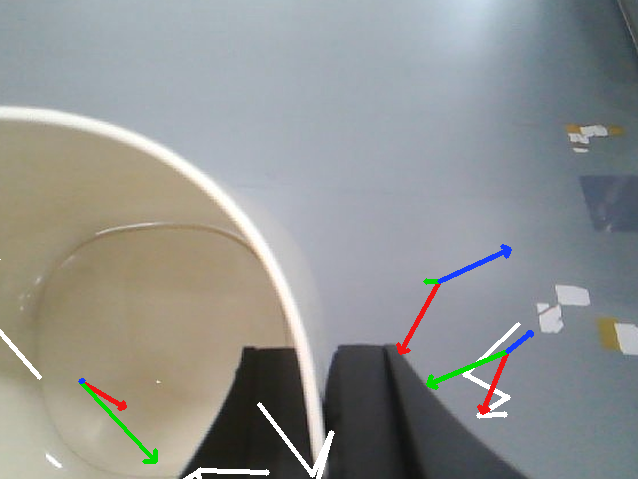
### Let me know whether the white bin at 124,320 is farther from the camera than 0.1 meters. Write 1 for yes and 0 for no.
1

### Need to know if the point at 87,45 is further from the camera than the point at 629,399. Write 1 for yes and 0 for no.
1

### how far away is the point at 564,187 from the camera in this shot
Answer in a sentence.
The estimated depth of the point at 564,187 from the camera is 1.41 meters.

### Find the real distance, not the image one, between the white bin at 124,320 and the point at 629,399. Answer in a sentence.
The actual distance between the white bin at 124,320 and the point at 629,399 is close to 1.13 meters.

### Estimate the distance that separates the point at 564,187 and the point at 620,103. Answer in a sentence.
Between the point at 564,187 and the point at 620,103, the distance is 0.38 meters.

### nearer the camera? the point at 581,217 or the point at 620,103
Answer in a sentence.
Looking at the point at 581,217 and the point at 620,103, what sits nearer the lens is the point at 581,217.

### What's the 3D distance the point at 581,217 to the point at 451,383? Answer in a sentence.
Going straight from the point at 581,217 to the point at 451,383 covers 0.54 meters.

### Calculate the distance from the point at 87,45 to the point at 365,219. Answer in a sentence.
The point at 365,219 lies at a distance from the point at 87,45 of about 1.04 meters.

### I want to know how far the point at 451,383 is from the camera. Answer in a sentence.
Along the camera's viewing axis, the point at 451,383 is 1.11 meters out.

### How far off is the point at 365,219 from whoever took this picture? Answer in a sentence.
Relative to the camera, the point at 365,219 sits at a depth of 1.39 meters.

